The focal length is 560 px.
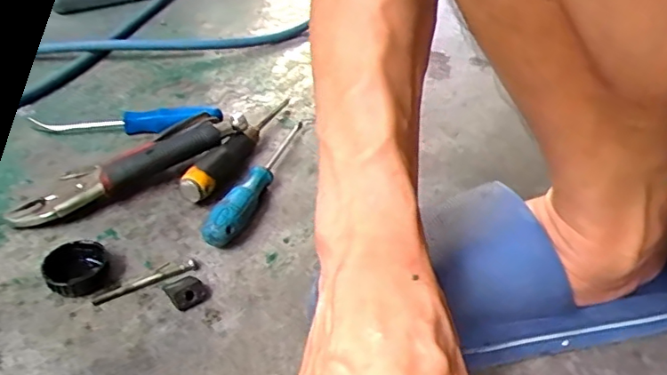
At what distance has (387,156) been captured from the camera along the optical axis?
0.27 metres

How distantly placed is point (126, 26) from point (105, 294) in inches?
20.56

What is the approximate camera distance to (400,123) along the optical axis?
284mm

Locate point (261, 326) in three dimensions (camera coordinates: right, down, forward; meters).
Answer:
(-0.050, 0.097, 0.387)

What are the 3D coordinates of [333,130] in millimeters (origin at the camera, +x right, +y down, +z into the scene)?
(0, -30, 291)

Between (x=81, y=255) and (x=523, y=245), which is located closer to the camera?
(x=523, y=245)

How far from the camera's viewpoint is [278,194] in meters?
0.51

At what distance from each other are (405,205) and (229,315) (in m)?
0.18

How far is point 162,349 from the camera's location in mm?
371

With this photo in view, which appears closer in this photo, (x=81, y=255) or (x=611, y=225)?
(x=611, y=225)

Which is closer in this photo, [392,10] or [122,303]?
[392,10]

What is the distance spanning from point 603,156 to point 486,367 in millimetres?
156

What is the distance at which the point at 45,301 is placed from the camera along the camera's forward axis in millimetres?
401

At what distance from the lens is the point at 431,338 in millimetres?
246

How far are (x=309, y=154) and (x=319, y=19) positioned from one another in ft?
0.89

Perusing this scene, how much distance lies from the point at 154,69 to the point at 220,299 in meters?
0.41

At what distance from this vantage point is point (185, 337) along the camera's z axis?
0.38 m

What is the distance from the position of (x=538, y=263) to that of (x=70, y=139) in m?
0.47

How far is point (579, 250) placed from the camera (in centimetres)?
33.5

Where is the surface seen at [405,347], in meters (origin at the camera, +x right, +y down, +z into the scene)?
(0.031, 0.070, 0.241)

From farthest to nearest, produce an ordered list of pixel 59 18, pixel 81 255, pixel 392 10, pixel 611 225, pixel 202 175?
1. pixel 59 18
2. pixel 202 175
3. pixel 81 255
4. pixel 611 225
5. pixel 392 10

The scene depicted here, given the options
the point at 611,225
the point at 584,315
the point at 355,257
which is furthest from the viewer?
the point at 584,315

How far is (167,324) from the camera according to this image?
1.270 ft
